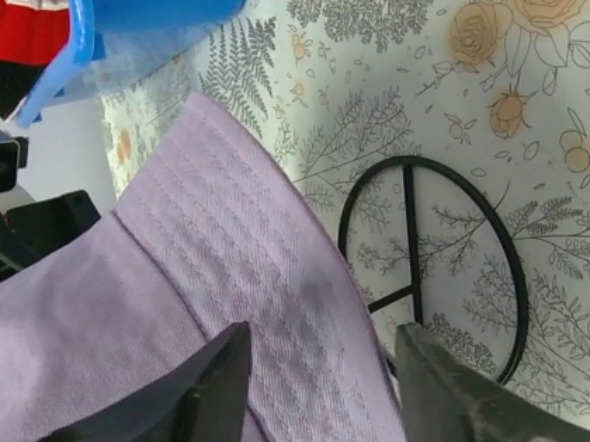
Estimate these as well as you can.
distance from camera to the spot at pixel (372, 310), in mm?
339 millimetres.
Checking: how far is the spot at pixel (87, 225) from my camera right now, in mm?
419 millimetres.
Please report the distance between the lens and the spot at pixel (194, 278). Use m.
0.169 metres.
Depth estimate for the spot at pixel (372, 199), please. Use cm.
32.9 centimetres.
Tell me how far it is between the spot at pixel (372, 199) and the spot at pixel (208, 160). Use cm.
17.1 centimetres.
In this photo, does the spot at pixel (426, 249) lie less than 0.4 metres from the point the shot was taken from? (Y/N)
Y.
